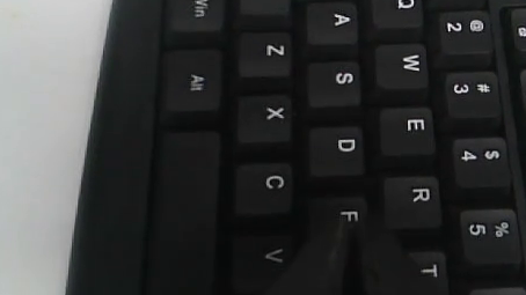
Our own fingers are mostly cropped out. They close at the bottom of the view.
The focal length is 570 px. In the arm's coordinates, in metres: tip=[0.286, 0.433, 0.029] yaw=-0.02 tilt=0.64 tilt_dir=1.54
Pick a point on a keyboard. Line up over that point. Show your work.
Keyboard: pixel (349, 58)
Going straight down, the gripper lands at: (347, 286)
Gap right in the image ≈ 0.000 m
Gap up in the image ≈ 0.063 m
Image right, in the arm's axes = (cos(yaw), sin(yaw)) = (cos(-0.02), sin(-0.02)) = (1.000, -0.020)
Image up, in the arm's axes = (-sin(yaw), cos(yaw)) = (0.020, 1.000)
Move = gap right · image right + gap up · image up = 0.000 · (1.000, -0.020) + 0.063 · (0.020, 1.000) = (0.001, 0.063) m
Target = tip + move = (0.286, 0.433) + (0.001, 0.063) = (0.287, 0.496) m
Length of the move = √(0.001² + 0.063²) = 0.063 m
Lined up before moving (within 0.02 m)? 0.063 ≥ 0.02, so no
